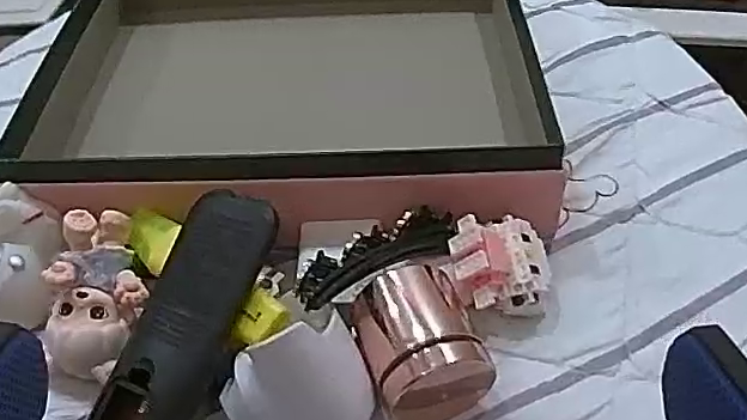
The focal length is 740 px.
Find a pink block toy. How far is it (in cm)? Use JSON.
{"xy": [503, 256], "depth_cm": 31.4}
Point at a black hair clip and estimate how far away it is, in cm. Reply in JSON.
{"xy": [377, 256], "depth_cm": 31.3}
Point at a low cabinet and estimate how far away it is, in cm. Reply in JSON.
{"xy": [676, 11], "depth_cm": 112.6}
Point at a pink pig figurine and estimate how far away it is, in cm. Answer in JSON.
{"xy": [90, 322], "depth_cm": 29.9}
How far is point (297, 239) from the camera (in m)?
0.363
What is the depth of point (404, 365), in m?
0.273
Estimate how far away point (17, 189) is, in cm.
34.3
